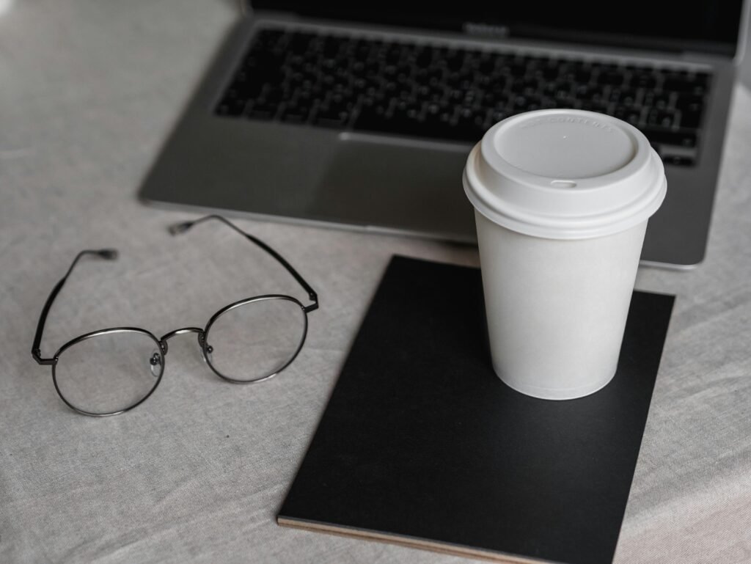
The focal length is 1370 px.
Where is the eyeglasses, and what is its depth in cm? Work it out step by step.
Location: (142, 353)
Edges: (52, 373), (317, 306)
Span in the image = √((317 − 52)² + (373 − 306)²) = 273 px
Actual span ≈ 13.4 cm
Depth = focal length × actual span / span in the image = 1370 × 13.4 / 273 = 67.2 cm
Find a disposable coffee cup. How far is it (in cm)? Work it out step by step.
Location: (560, 243)
Edges: (551, 398), (569, 110)
Span in the image = √((569 − 551)² + (398 − 110)²) = 289 px
Actual span ≈ 12.2 cm
Depth = focal length × actual span / span in the image = 1370 × 12.2 / 289 = 57.8 cm
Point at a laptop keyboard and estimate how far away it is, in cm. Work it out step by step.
Location: (451, 89)
Edges: (233, 78), (702, 104)
Span in the image = √((702 − 233)² + (104 − 78)²) = 470 px
Actual span ≈ 27.0 cm
Depth = focal length × actual span / span in the image = 1370 × 27.0 / 470 = 78.7 cm
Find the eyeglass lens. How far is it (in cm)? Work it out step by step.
Location: (108, 371)
Edges: (56, 385), (162, 356)
Span in the image = √((162 − 56)² + (385 − 356)²) = 110 px
Actual span ≈ 5.3 cm
Depth = focal length × actual span / span in the image = 1370 × 5.3 / 110 = 66.0 cm
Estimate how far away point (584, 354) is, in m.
0.615
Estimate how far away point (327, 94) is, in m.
0.794
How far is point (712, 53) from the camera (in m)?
0.797
